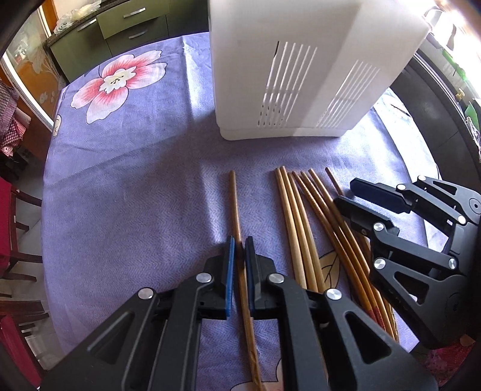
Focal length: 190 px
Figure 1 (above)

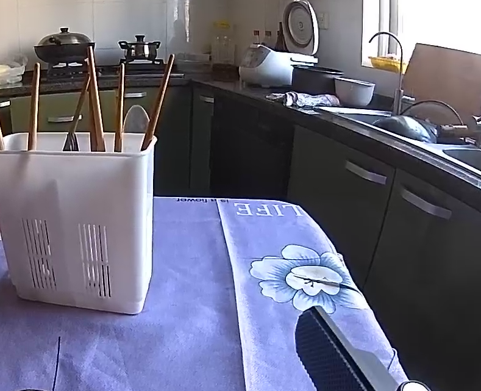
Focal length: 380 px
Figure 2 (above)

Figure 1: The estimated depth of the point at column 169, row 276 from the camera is 5 in.
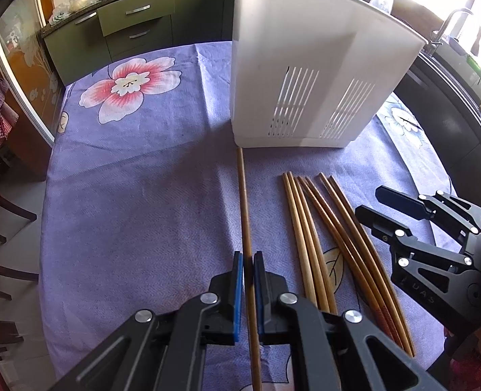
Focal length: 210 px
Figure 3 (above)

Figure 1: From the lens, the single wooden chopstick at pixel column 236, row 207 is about 5 in away.
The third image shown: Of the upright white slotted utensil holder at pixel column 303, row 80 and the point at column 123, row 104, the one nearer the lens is the upright white slotted utensil holder at pixel column 303, row 80.
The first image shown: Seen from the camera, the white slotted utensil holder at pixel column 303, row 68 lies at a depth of 3 in.
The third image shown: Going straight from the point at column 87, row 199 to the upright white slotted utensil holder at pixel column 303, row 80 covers 8 in.
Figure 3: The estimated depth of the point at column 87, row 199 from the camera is 6 in.
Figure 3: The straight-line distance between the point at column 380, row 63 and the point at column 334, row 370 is 7 in.
